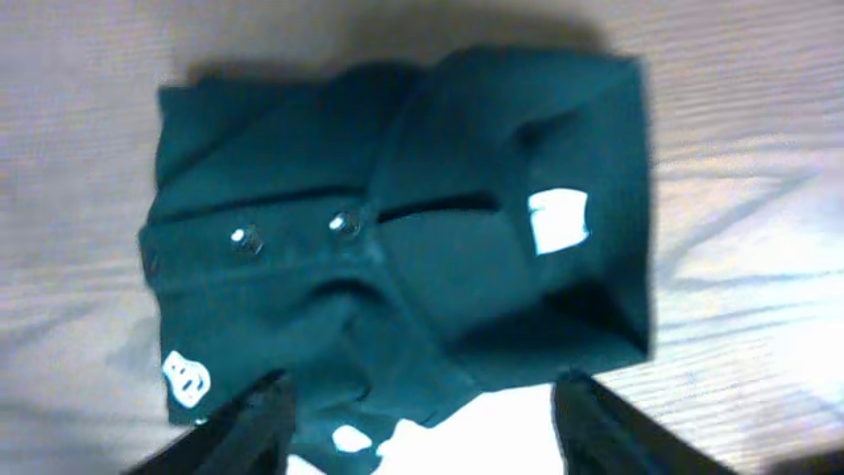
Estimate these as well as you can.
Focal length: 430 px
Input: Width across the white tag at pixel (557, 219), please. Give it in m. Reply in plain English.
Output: For the white tag at pixel (557, 219), the width is 0.027 m.
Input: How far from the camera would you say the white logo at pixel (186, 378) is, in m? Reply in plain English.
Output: The distance between the lens and the white logo at pixel (186, 378) is 0.190 m.
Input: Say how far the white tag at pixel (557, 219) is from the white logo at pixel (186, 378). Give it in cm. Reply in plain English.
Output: From the white tag at pixel (557, 219) to the white logo at pixel (186, 378) it is 19.0 cm.
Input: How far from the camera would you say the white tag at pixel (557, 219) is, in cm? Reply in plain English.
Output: From the lens, the white tag at pixel (557, 219) is about 21.7 cm away.
